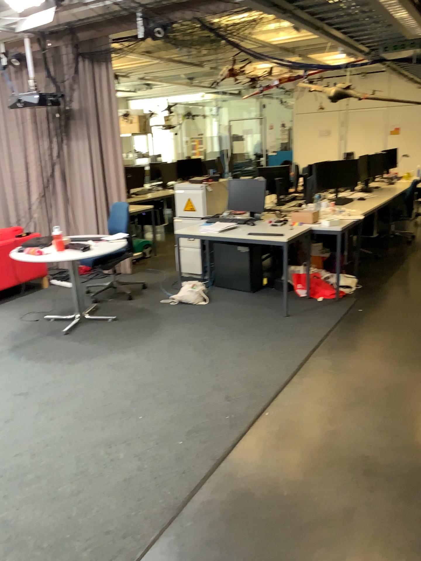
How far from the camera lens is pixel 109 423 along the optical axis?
2734mm

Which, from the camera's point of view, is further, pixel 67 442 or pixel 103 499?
pixel 67 442

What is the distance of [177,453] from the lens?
2438 mm

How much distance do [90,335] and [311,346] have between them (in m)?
1.85

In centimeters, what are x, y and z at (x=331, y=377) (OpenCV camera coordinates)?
(81, 69, 312)

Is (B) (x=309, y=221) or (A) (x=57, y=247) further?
(B) (x=309, y=221)

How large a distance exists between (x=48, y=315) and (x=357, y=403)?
2.98m

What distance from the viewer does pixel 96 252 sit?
398cm

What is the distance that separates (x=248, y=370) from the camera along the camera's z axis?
3289mm

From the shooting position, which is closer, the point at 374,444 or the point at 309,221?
the point at 374,444

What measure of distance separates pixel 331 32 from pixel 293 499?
103 inches

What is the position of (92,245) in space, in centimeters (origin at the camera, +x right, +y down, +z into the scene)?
(-106, -26, 423)

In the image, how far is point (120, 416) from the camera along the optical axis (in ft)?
9.18

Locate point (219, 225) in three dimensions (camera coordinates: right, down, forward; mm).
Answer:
(98, -490, 4699)

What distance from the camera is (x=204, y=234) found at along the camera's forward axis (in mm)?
4469

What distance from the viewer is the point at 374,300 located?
448 cm

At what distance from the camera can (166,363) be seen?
3.45 meters

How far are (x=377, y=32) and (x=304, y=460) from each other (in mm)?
2528

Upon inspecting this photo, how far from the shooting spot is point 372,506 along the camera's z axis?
2037 mm

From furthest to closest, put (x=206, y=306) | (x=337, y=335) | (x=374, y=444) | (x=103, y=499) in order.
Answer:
(x=206, y=306)
(x=337, y=335)
(x=374, y=444)
(x=103, y=499)

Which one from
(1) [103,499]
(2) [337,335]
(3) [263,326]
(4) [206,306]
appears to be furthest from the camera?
(4) [206,306]

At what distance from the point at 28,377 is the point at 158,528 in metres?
1.76

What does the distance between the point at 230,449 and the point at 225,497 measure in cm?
34
